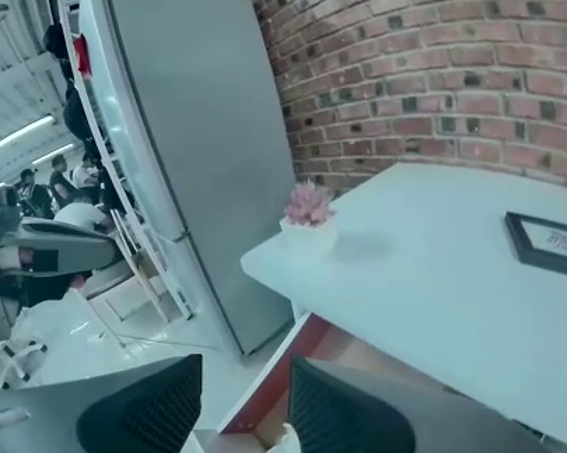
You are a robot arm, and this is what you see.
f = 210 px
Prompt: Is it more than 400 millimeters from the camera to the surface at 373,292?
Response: No

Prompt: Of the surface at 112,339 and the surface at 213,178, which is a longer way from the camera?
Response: The surface at 112,339

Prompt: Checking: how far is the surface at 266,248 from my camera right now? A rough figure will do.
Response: About 288 millimeters

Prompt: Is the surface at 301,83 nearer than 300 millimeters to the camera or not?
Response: No

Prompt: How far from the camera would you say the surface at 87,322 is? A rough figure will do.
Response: About 1204 millimeters

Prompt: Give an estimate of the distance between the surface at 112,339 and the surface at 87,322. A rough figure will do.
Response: About 506 millimeters

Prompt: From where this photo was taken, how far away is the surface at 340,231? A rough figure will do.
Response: About 294 millimeters

